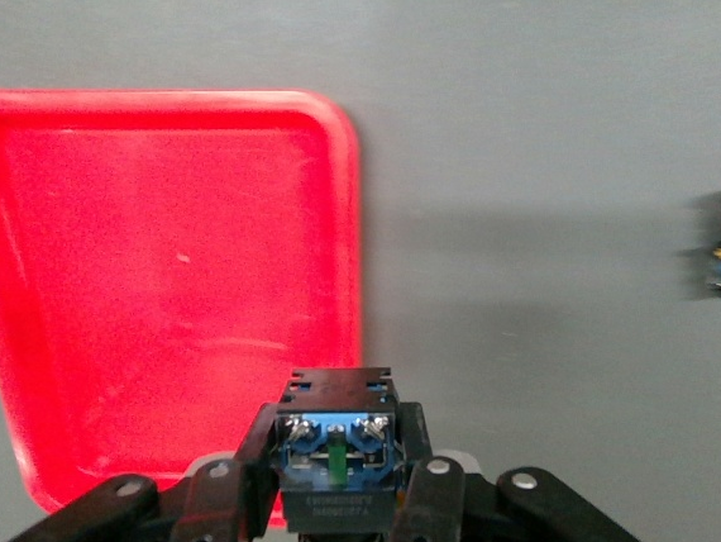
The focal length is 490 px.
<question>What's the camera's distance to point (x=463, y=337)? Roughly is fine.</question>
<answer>Approximately 37 centimetres.</answer>
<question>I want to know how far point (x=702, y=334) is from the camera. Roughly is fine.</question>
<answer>It's 36 centimetres away.</answer>
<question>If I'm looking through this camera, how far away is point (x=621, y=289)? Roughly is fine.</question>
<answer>I'd estimate 35 centimetres.</answer>
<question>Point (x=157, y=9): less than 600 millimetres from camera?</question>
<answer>Yes</answer>
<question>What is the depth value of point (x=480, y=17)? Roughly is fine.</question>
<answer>Somewhere near 30 centimetres.</answer>
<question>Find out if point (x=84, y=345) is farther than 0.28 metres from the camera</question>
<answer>Yes</answer>
